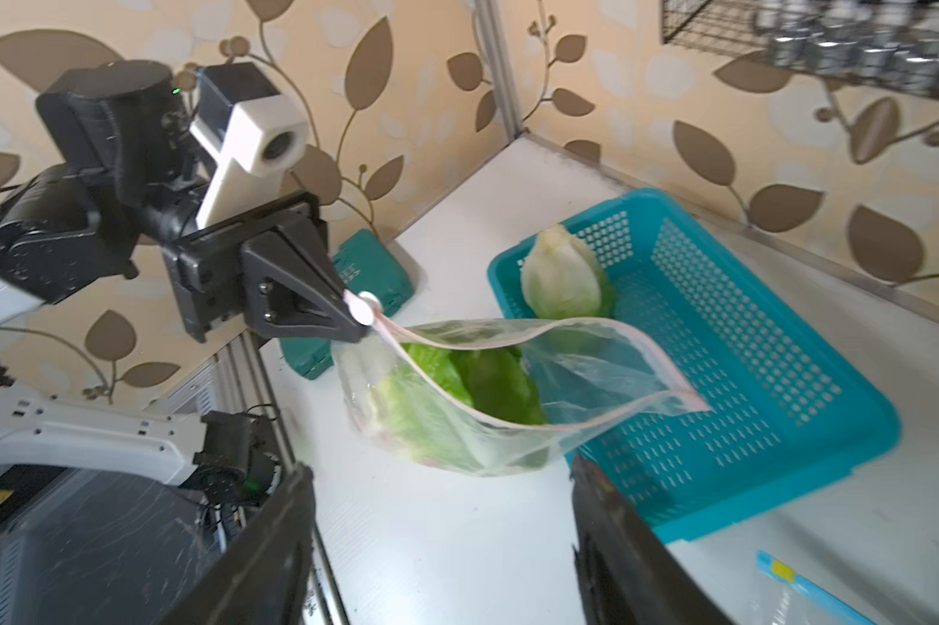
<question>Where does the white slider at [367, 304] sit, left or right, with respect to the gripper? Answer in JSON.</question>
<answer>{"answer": "left"}</answer>
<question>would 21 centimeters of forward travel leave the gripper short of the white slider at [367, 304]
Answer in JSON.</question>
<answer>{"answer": false}</answer>
